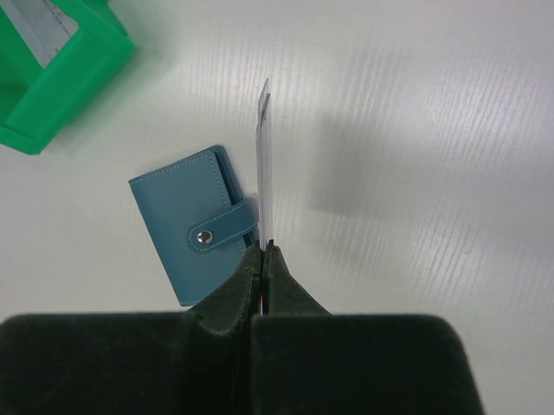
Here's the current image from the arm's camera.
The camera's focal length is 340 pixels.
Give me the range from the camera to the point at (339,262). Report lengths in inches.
9.5 inches

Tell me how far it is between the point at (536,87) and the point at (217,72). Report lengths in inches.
7.6 inches

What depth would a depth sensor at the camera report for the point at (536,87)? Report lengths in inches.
7.5 inches

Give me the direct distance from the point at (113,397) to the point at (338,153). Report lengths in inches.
8.2 inches

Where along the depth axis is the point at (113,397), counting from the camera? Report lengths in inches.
1.2 inches

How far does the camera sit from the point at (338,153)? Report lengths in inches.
8.8 inches

